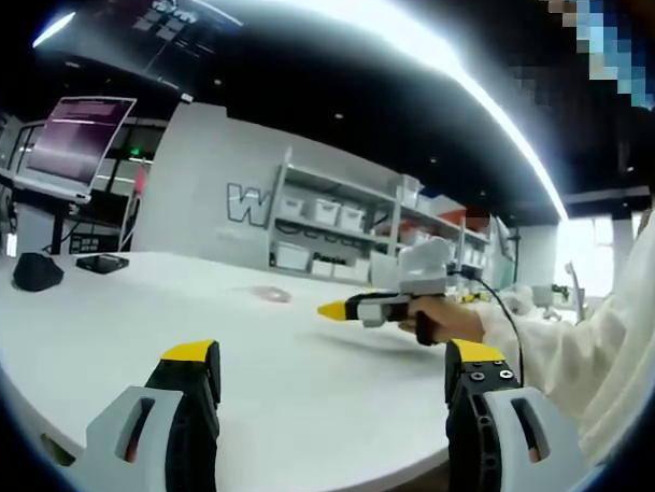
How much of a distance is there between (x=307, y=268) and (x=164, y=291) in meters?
2.930

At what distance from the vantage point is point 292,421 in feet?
0.373

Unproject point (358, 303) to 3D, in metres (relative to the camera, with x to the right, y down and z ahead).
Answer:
(0.041, 0.075, 0.292)

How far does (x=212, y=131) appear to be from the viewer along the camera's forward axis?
289.3cm

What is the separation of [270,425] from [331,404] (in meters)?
0.056

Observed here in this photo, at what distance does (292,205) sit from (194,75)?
2.565 m

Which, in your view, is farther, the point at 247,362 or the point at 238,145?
the point at 238,145

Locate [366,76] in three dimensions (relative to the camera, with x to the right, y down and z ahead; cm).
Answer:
(46.9, -209.7, 222.5)

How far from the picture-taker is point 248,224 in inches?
125.54

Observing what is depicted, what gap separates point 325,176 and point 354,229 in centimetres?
85.5

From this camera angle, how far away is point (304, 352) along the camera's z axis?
0.797ft

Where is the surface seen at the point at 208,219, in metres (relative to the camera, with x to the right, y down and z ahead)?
(-1.687, -0.378, 2.886)

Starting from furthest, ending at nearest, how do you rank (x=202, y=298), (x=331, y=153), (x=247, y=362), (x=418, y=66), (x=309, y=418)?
(x=331, y=153), (x=418, y=66), (x=202, y=298), (x=247, y=362), (x=309, y=418)

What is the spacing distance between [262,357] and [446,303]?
0.232 m

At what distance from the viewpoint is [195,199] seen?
280.3 centimetres

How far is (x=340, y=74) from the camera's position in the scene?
2.257 metres

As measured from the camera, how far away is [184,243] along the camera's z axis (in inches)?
106.61

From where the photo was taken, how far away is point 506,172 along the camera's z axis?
3169mm

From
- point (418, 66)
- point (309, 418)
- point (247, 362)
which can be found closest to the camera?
point (309, 418)

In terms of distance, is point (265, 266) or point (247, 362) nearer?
point (247, 362)

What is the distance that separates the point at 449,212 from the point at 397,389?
5382 millimetres

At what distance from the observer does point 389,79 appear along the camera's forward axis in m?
2.180

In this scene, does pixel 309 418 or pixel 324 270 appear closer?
pixel 309 418
